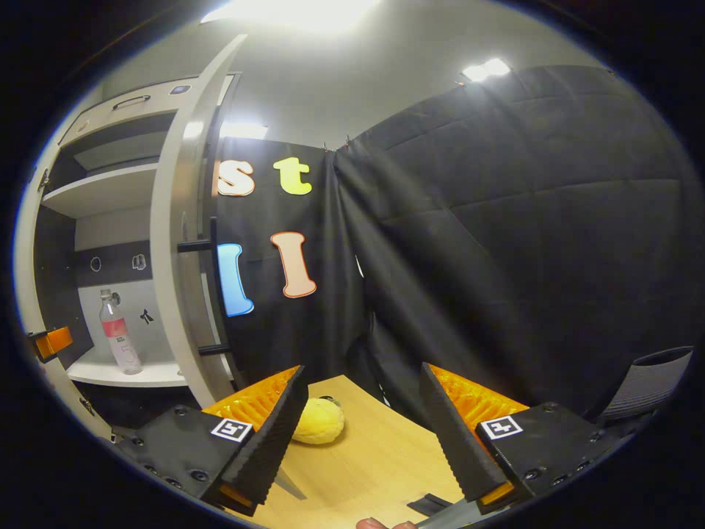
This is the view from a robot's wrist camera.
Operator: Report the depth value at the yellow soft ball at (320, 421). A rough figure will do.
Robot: 0.48 metres
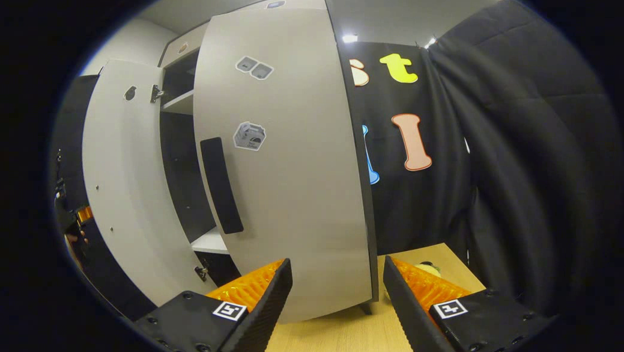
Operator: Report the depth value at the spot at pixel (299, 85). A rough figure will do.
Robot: 0.28 metres
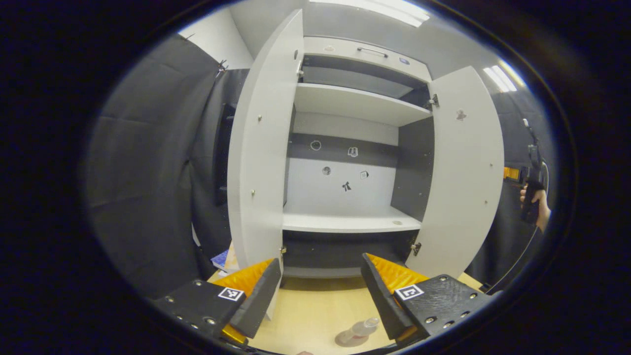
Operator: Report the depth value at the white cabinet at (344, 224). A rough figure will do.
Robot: 0.46 metres
